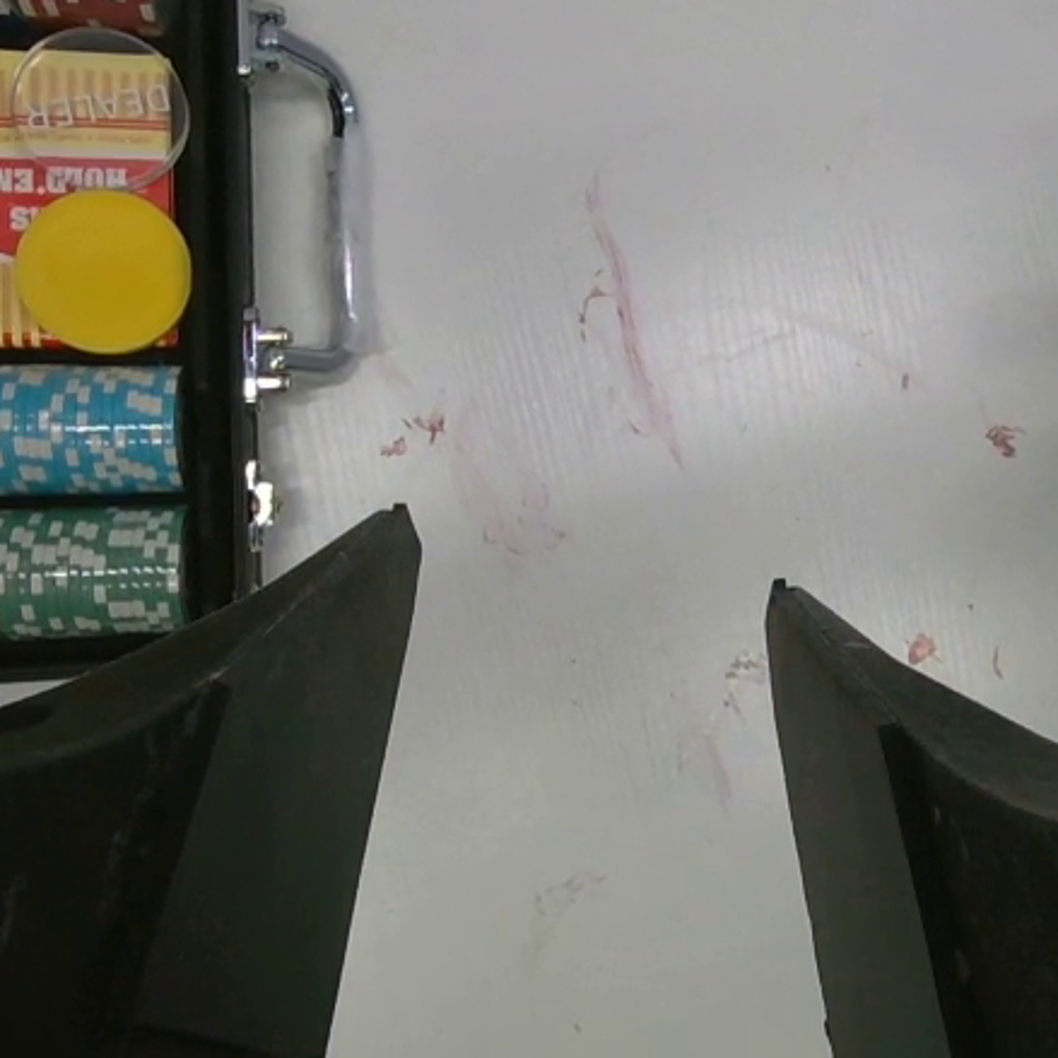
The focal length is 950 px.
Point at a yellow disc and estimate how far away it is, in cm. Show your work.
Location: (104, 263)
Opposite edges: (15, 272), (189, 272)
Size in pixels = 189 - 15 = 174 px
Actual size ≈ 5.0 cm
Depth = focal length · actual size / size in pixels = 950 · 5.0 / 174 = 27.3 cm
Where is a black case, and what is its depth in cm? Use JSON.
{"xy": [201, 44], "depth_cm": 28.7}
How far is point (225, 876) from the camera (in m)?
0.085
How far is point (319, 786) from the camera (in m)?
0.109
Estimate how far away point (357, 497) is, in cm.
33.3
